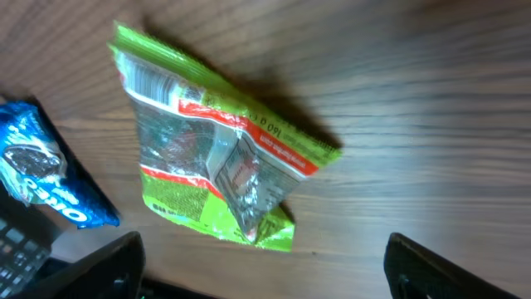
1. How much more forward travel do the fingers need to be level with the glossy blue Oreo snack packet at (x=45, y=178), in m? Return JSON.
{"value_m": 0.172}
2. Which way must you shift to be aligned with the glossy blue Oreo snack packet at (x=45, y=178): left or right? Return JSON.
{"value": "left"}
